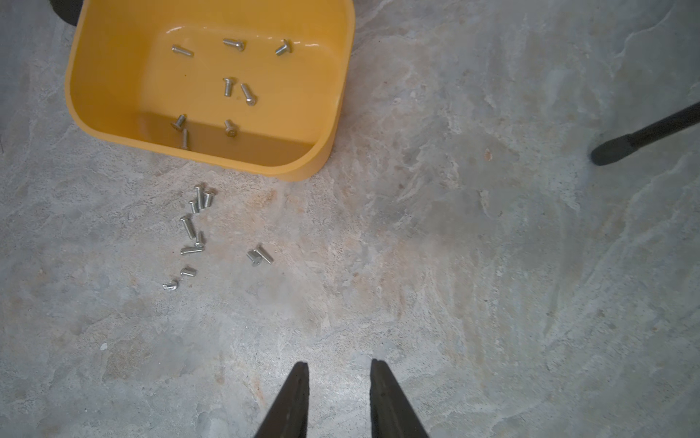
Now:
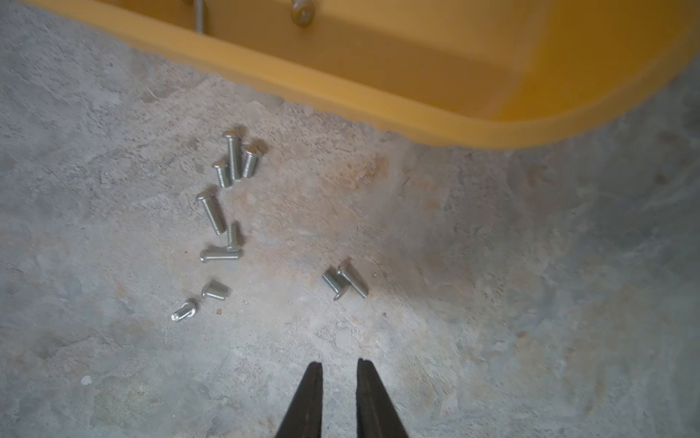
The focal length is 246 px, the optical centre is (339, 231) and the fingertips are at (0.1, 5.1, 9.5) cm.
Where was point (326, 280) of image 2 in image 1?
[250, 257]
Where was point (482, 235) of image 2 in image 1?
[327, 223]
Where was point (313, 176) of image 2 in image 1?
[241, 203]
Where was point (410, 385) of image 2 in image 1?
[302, 315]
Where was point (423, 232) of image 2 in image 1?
[297, 225]
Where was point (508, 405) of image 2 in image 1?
[357, 319]
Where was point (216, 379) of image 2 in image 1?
[187, 331]
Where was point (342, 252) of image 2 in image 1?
[257, 241]
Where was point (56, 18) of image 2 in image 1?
[115, 142]
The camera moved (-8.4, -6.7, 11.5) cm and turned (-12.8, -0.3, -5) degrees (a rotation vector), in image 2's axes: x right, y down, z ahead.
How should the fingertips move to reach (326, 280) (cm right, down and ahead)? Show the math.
In image 1: (250, 257)
Lens distortion: small
Corrected for the turn = (250, 257) rotated by (12.8, 0.3, 5) degrees = (251, 194)
Shift in y = 194 - 280 = -86 px
Pixels from centre = 194 - 231 = -37 px
Depth = (focal length * move down - pixels from centre * move ahead) / shift = (246 * (-6.7) - (-37) * 11.5) / (-86) = (-1648.2 - (-425.5)) / (-86) = -1222.7 / (-86) = 14.2 cm
Right of the camera: about -0.7 cm
Down from the camera: about 2.6 cm
From the fingertips = (right, down, depth) - fingertips = (-0.7, 2.6, 14.2) - (0.1, 5.1, 9.5) = (-0.8, -2.5, 4.7) cm
Is that point where the fingertips would close? no
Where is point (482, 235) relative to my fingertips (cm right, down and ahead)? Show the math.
In image 1: (327, 223)
Lens distortion: small
Corrected for the turn = (327, 223) rotated by (12.8, 0.3, 5) degrees = (331, 166)
Shift in x = 331 - 482 = -151 px
Pixels from centre = 331 - 339 = -8 px
Depth = (focal length * move right - pixels from centre * move ahead) / shift = (246 * (-8.4) - (-8) * 11.5) / (-151) = (-2066.4 - (-92)) / (-151) = -1974.4 / (-151) = 13.1 cm
Right of the camera = (x - centre x) * depth / focal length = (482 - 339) * 13.1 / 246 = 7.6 cm
Down from the camera = (y - centre y) * depth / focal length = (235 - 231) * 13.1 / 246 = 0.2 cm
From the fingertips = (right, down, depth) - fingertips = (7.6, 0.2, 13.1) - (0.1, 5.1, 9.5) = (7.5, -4.9, 3.6) cm
Is that point where the fingertips would close? no
